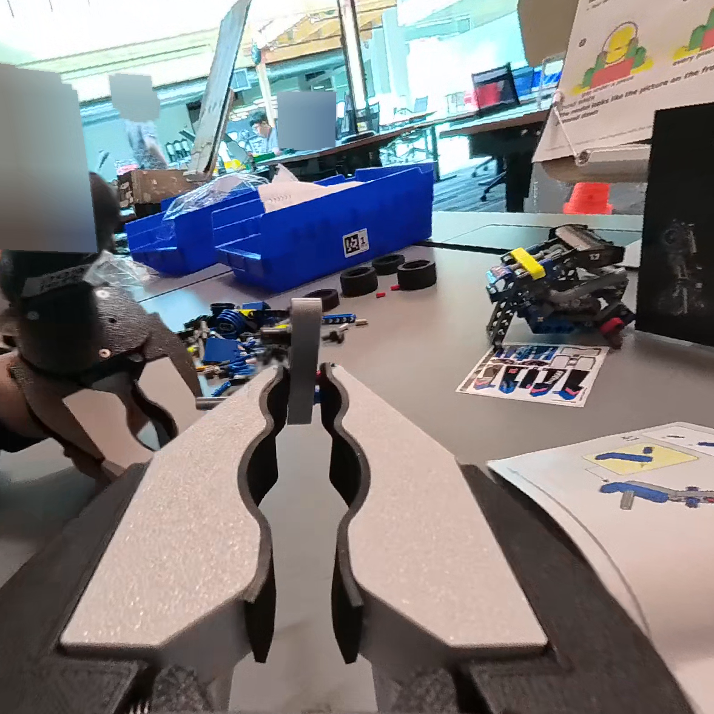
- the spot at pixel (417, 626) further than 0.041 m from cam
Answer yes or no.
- Yes
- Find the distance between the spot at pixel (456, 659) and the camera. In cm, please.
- 6.0 cm
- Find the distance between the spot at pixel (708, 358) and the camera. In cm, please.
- 33.4 cm
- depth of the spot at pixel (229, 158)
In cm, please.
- 449.4 cm
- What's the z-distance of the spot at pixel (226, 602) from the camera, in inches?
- 2.5 in
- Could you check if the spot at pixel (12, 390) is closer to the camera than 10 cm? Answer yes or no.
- No
